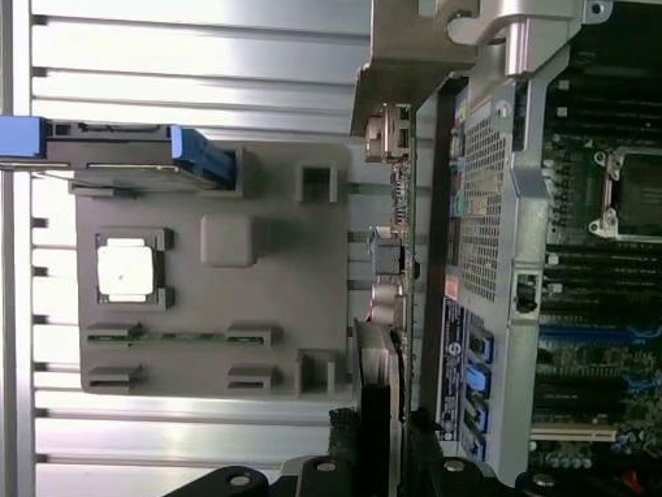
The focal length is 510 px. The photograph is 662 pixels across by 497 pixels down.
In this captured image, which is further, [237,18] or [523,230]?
[237,18]

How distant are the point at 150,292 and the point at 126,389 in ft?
0.26

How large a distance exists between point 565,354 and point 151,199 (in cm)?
36.0

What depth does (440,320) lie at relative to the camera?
1.354 ft

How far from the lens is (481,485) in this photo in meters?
0.10

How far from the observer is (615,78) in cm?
39.5

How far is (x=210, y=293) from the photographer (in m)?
0.42

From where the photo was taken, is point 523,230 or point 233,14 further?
point 233,14

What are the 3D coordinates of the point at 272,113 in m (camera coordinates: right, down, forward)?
(-0.047, -0.109, 0.424)

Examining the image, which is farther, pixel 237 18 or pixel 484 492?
pixel 237 18

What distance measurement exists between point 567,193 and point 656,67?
0.364 ft

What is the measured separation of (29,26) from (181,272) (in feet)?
0.76

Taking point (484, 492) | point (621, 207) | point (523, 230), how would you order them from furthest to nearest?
point (621, 207) > point (523, 230) > point (484, 492)

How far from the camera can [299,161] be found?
38.0cm

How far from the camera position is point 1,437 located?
0.44 metres

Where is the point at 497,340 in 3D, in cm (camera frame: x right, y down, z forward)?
(9.1, 5.0, 27.5)

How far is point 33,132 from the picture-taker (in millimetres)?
267

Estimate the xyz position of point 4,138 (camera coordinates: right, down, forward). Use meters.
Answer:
(-0.164, -0.055, 0.267)

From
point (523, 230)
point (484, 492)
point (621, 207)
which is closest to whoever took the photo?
point (484, 492)

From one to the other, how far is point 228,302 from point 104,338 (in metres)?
0.10

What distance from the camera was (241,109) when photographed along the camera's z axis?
424 millimetres

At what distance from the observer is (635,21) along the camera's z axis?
11.00 inches

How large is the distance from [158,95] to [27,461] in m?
0.33
